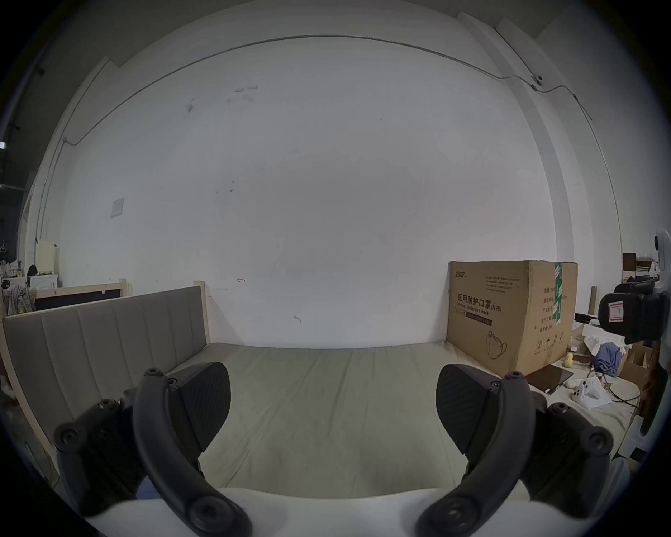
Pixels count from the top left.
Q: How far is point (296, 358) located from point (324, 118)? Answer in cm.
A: 144.6 centimetres
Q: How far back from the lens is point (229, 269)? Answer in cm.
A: 110.1 centimetres
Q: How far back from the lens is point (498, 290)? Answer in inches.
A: 28.0 inches
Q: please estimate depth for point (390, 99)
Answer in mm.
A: 1109 millimetres
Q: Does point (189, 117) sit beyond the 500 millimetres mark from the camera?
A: Yes
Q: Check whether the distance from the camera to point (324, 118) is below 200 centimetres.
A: Yes
